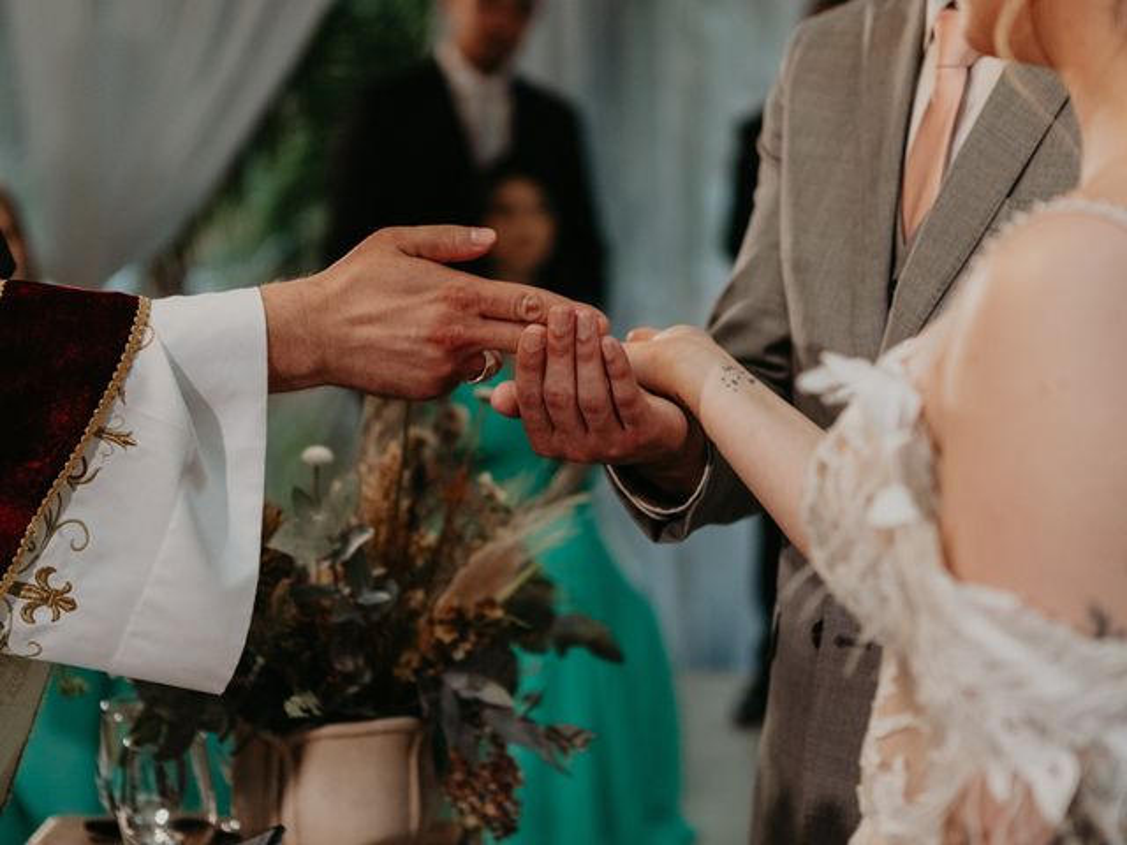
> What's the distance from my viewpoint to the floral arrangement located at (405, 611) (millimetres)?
I'd say 1882 millimetres.
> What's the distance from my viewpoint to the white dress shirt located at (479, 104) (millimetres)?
I'd say 4751 millimetres.
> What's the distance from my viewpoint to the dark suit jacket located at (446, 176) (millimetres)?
I'd say 4620 millimetres.
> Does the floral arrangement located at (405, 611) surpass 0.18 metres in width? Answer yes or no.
yes
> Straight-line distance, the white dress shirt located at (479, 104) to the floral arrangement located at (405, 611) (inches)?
I get 116.3 inches.
